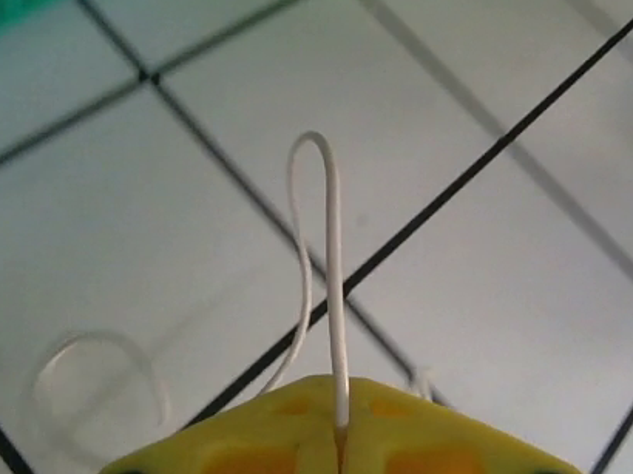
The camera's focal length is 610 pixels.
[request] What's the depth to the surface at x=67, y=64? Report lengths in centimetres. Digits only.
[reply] 20.4
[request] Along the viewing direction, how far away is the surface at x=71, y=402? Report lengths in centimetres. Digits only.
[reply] 17.1
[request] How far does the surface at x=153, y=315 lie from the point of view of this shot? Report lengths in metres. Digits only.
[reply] 0.185
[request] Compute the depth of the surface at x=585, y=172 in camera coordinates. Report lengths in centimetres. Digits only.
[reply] 25.2
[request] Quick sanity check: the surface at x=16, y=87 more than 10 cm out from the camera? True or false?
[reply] true
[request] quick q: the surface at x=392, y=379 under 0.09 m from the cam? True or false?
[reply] false
